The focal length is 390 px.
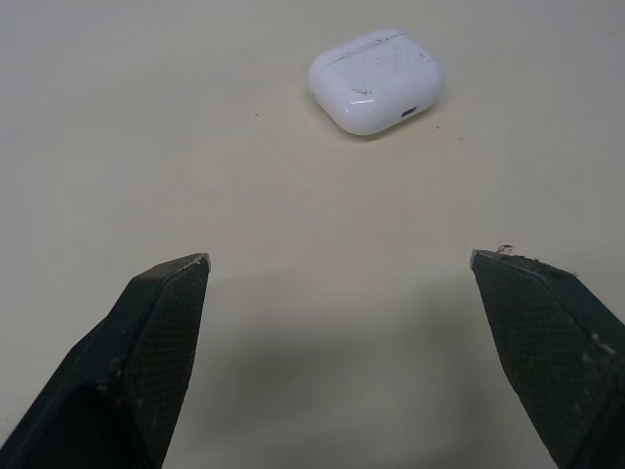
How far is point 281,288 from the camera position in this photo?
0.388ft

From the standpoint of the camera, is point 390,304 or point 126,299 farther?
point 390,304

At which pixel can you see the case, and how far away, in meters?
(378, 78), 0.151 meters

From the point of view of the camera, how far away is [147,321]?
65mm

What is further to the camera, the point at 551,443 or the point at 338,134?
the point at 338,134

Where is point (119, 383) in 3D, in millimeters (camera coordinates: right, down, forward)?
(-29, 22, 57)

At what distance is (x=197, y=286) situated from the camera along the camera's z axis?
9.1 centimetres

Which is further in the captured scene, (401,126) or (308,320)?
(401,126)

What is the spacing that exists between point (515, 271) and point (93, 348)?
0.080m

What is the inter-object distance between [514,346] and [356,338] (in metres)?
0.043

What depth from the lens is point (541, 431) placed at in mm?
70

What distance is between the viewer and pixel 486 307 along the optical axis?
0.303 ft

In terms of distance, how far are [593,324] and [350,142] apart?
0.382ft

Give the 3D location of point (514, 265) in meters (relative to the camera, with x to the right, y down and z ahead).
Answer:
(0.042, 0.007, 0.082)

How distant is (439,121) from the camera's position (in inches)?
6.59

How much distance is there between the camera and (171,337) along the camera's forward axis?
0.073m

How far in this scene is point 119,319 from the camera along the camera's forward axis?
64 mm
